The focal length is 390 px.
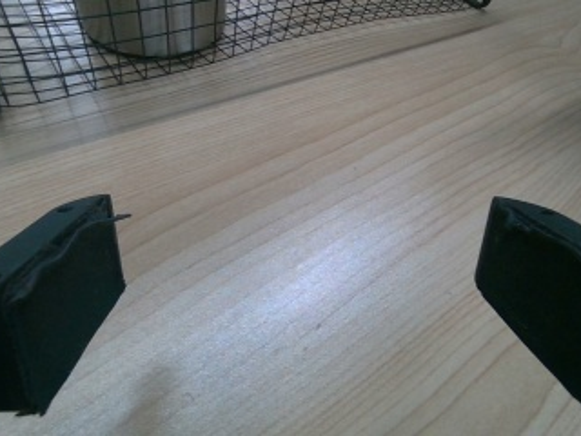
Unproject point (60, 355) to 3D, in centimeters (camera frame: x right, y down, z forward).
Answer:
(-4.2, 2.5, 7.0)

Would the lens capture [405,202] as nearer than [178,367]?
No

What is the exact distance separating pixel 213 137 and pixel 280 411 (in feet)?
0.42

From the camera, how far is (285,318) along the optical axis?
0.14m

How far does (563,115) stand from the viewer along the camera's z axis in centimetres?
25.3

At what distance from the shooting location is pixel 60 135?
0.582 feet

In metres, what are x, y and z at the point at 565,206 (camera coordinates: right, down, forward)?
(0.137, -0.006, 0.201)

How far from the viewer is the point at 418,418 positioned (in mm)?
128

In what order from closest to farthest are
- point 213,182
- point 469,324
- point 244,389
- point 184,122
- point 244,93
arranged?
point 244,389 < point 469,324 < point 213,182 < point 184,122 < point 244,93

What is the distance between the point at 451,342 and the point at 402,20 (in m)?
0.25

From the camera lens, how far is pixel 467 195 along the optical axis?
19.5cm

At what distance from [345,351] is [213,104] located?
141 millimetres

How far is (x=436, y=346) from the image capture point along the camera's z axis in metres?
0.14

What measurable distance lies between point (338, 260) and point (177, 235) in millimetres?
65

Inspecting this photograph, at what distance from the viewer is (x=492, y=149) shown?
0.22 m

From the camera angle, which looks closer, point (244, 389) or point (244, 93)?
point (244, 389)

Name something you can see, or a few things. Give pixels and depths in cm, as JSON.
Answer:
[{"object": "tumbler", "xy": [153, 22], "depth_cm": 20.3}]

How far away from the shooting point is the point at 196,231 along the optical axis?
0.16 m
